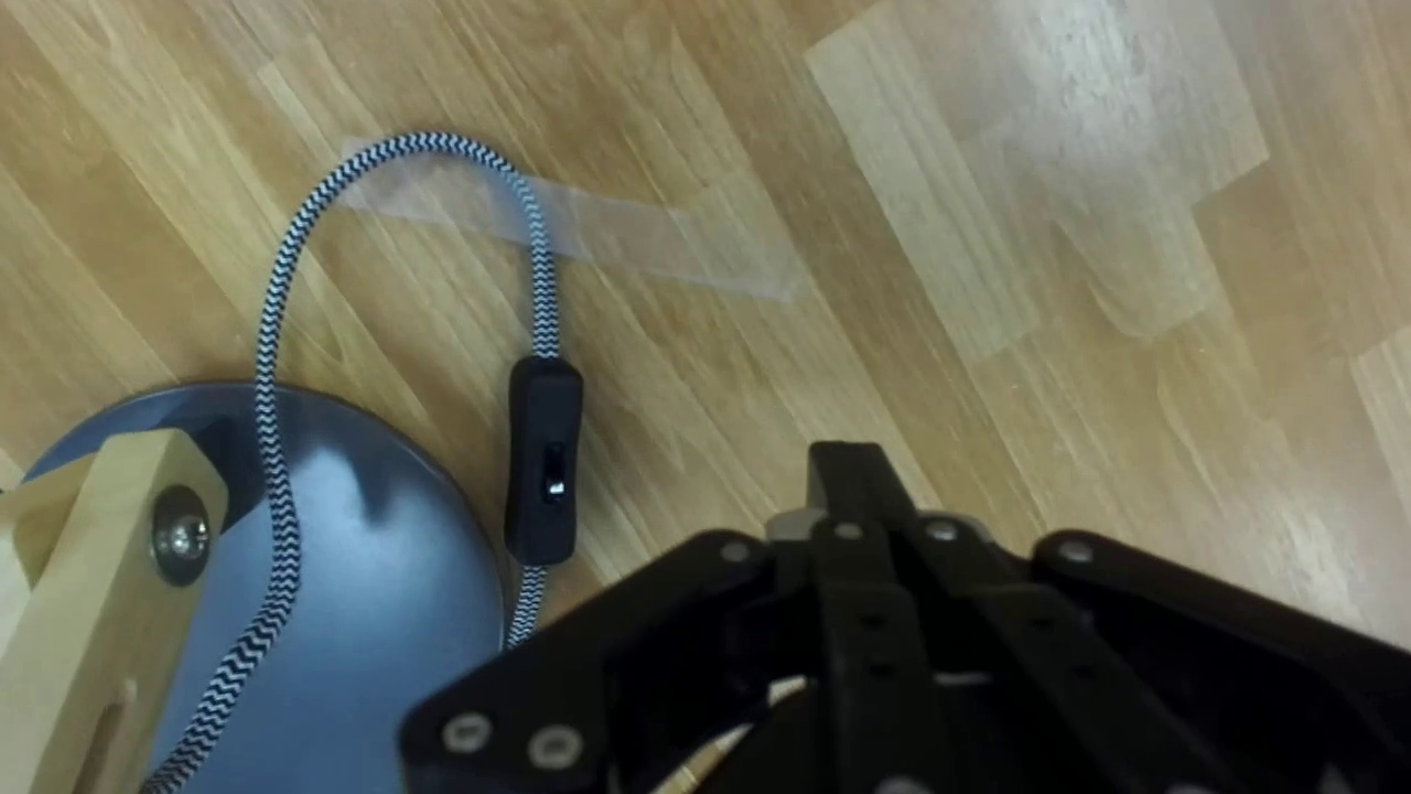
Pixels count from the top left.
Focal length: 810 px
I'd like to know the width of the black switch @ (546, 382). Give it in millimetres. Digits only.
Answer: 18
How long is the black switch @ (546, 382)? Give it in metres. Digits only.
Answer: 0.061
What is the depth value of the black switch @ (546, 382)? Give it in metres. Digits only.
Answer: 0.220
